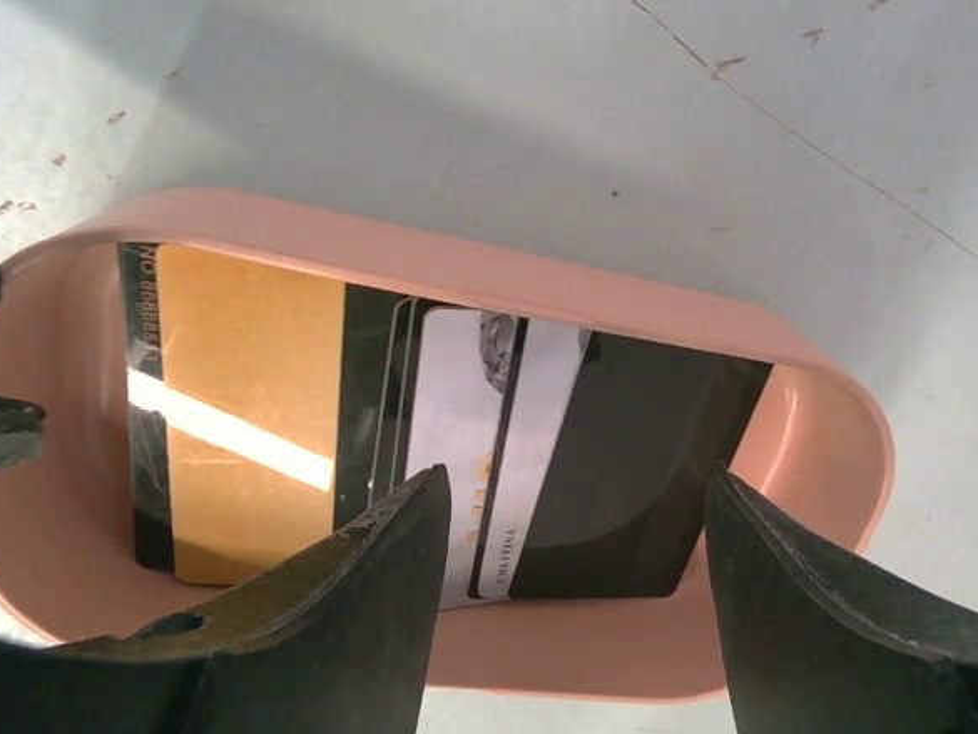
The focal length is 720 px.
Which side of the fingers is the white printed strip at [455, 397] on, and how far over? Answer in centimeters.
left by 2.8 centimeters

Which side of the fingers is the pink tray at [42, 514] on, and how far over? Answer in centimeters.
left by 11.2 centimeters

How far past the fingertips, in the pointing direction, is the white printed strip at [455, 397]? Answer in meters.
approx. 0.024 meters

